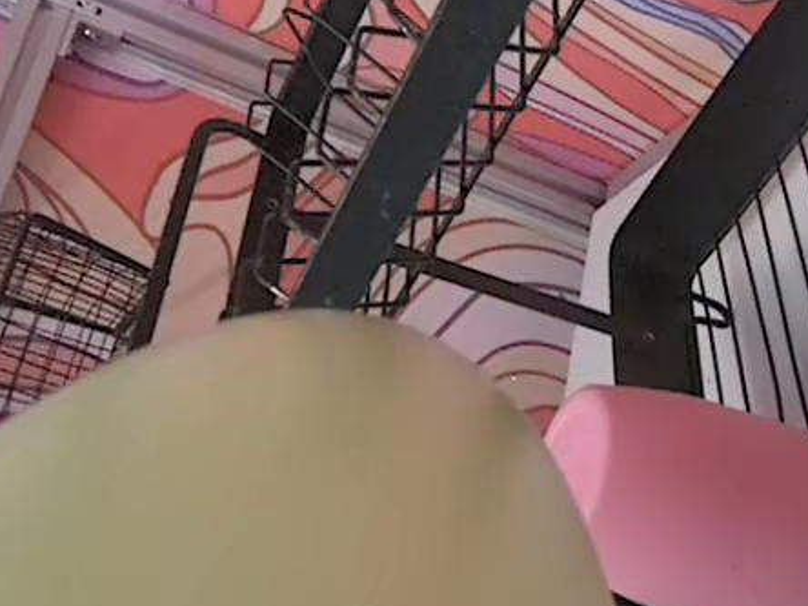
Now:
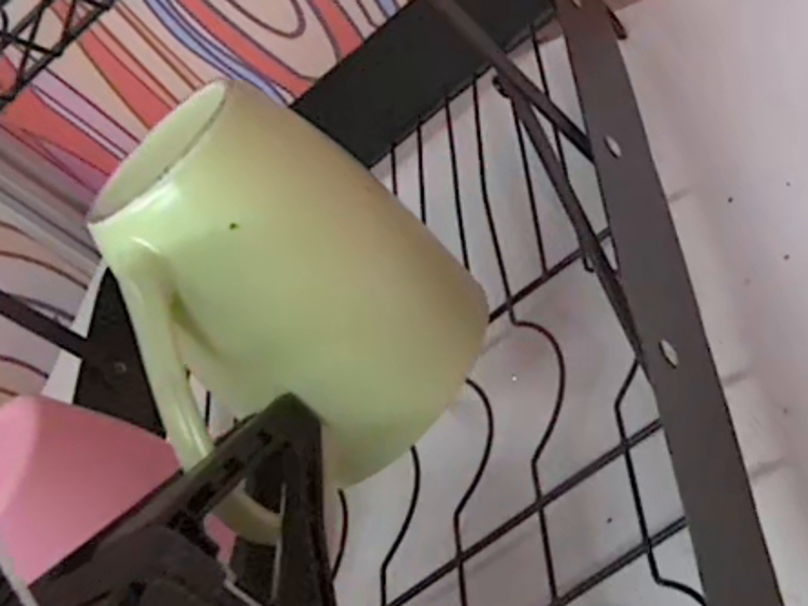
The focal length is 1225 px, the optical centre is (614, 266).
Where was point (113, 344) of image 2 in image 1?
[636, 316]
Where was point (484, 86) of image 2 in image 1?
out of view
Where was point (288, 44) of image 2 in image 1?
out of view
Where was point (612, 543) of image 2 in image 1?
out of view
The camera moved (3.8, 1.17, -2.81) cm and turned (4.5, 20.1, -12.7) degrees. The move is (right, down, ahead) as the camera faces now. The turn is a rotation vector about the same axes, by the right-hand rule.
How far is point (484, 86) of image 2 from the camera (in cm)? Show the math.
Match in image 1: out of view, so can't triangulate
Depth ≈ 57.0 cm
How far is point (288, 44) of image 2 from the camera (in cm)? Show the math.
Match in image 1: out of view, so can't triangulate
Depth ≈ 70.3 cm
